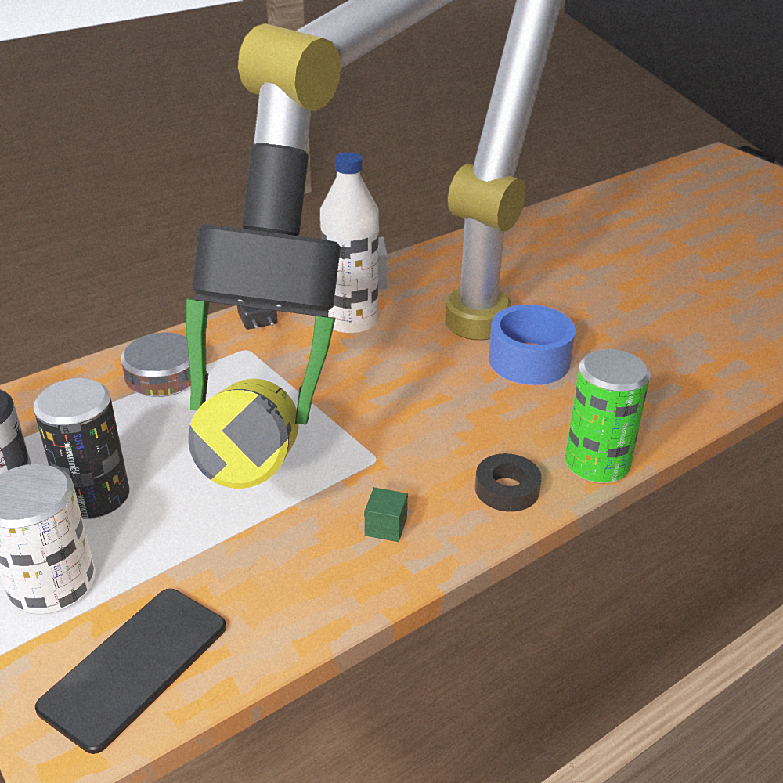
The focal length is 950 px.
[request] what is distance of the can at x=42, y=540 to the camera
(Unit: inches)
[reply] 29.6 inches
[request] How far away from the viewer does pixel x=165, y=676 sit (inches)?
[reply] 29.4 inches
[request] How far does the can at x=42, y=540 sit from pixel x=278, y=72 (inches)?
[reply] 16.9 inches
